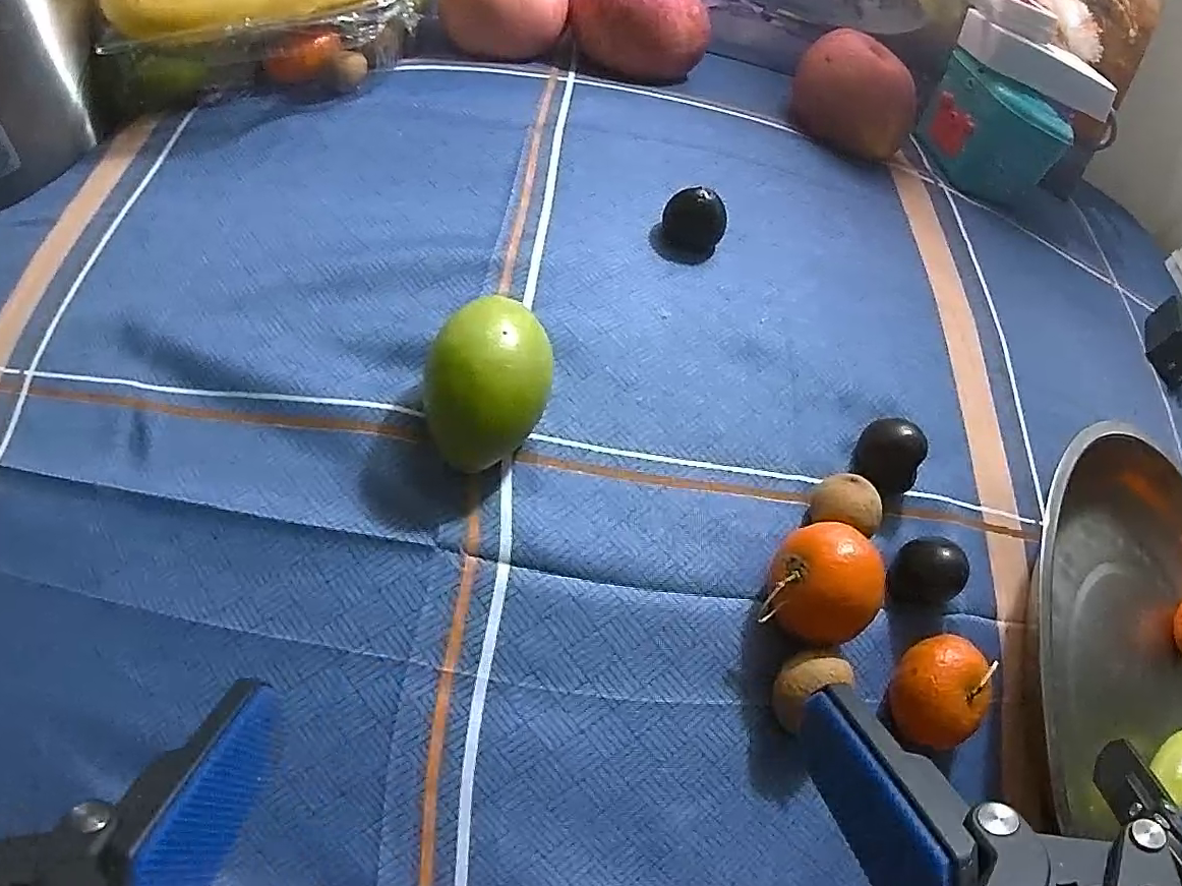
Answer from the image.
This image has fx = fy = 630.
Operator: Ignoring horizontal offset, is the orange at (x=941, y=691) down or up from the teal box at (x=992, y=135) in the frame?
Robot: down
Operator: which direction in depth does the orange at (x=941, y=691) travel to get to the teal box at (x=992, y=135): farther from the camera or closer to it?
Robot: farther
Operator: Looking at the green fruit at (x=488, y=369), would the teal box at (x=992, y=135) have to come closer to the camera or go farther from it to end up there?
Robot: closer
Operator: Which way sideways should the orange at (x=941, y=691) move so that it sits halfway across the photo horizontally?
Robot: left
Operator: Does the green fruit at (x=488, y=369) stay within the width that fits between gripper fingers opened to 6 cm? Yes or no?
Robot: yes
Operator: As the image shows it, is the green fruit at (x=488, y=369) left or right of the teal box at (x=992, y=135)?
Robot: left
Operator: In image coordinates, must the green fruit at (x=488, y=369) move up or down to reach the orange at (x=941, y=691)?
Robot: down
